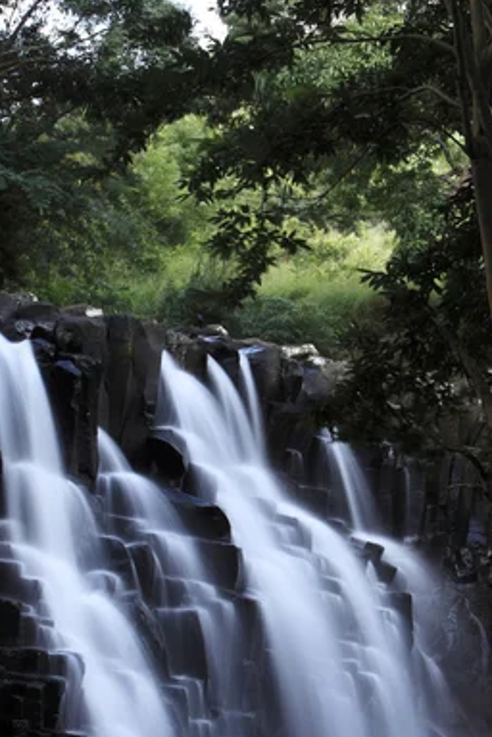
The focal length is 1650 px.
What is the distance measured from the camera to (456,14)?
12.0 m

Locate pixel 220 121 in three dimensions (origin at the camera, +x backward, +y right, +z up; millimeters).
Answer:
(-16012, -250, 2379)

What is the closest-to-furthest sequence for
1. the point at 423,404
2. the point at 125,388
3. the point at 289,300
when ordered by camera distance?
the point at 423,404 < the point at 125,388 < the point at 289,300

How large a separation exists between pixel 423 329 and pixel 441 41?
8.18 ft

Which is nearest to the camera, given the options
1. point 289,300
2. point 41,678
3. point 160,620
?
point 41,678

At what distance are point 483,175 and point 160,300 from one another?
35927 millimetres

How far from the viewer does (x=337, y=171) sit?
56.9ft

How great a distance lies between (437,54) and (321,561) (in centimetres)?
1719

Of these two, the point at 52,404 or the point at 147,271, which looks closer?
the point at 52,404

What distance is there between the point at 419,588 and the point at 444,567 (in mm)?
1687

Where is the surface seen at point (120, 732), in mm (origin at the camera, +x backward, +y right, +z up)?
(-22954, -1770, -5114)

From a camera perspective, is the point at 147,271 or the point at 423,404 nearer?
the point at 423,404

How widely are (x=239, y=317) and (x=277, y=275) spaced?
23.6ft

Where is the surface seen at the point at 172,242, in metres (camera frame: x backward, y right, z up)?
(-57.20, -2.56, 4.34)

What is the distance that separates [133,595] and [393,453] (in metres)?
12.5

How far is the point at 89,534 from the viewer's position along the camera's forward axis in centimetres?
2577

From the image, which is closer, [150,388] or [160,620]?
[160,620]

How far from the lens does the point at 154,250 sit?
5091 cm

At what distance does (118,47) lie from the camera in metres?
40.2

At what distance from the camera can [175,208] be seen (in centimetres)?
5694

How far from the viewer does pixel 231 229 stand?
15.1m

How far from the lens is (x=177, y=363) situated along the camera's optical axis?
33151mm

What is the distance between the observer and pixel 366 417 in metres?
14.4
